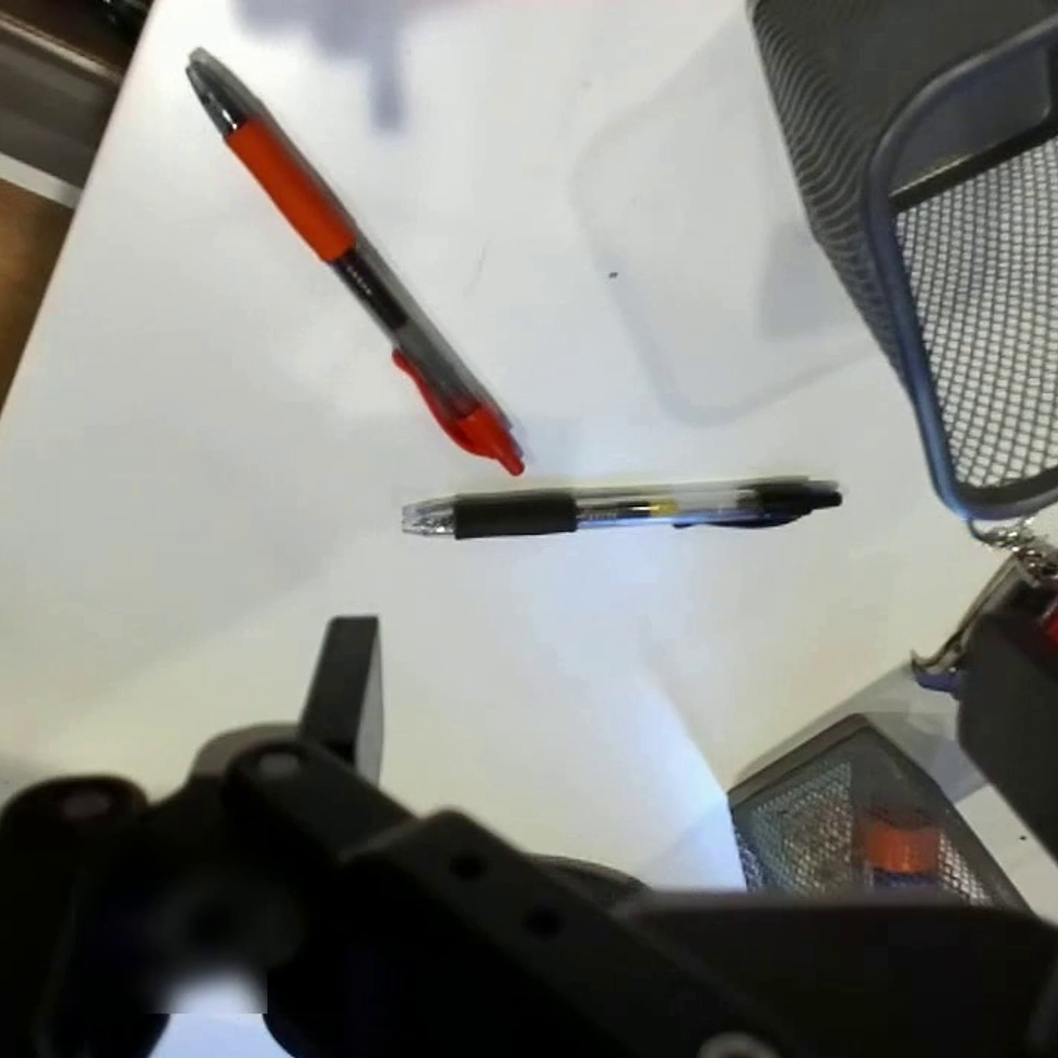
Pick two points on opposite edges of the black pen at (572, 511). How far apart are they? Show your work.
True span ~ 14.4 cm
Edges: (402, 519), (843, 499)
Apparent span = sqrt((843 - 402)**2 + (519 - 499)**2) = 441 px
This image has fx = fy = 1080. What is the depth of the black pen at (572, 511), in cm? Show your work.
Depth = focal length * true span / apparent span = 1080 * 14.4 / 441 = 35.3 cm
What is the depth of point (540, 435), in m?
0.33
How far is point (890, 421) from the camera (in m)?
0.34
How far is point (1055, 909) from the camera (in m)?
0.55
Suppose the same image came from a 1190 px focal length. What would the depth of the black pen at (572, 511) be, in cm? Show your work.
Depth = focal length * true span / apparent span = 1190 * 14.4 / 441 = 38.9 cm
